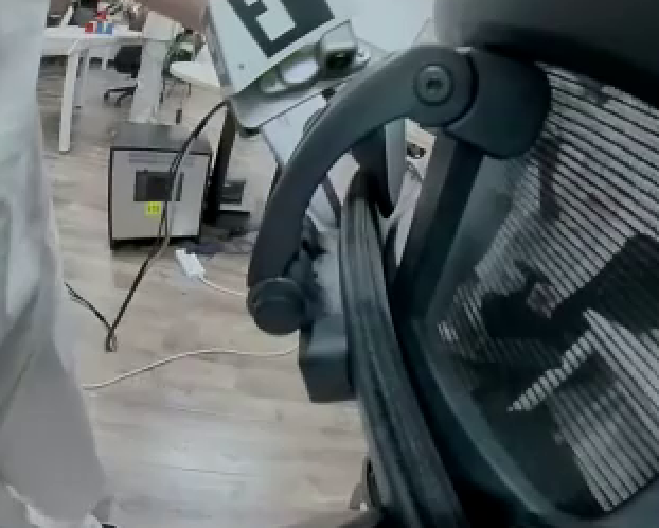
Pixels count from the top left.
depth to point (253, 327) ... 1.369m
camera range to point (287, 476) ... 0.872m
point (318, 444) ↔ point (236, 416) distance ... 0.287m
